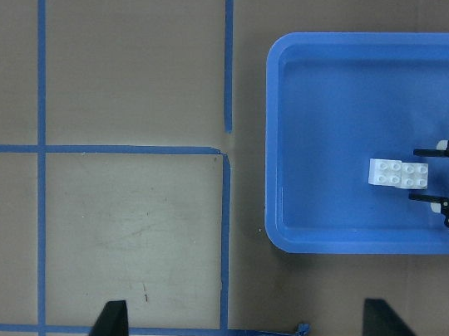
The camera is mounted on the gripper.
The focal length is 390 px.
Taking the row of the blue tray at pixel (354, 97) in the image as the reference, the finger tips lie below it.
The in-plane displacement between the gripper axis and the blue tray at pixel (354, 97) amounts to 16 centimetres to the right and 11 centimetres up.
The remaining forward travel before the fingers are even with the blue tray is 35 centimetres.
